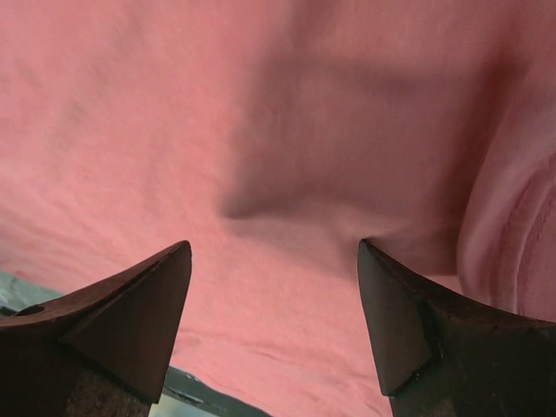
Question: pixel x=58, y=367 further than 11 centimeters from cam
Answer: no

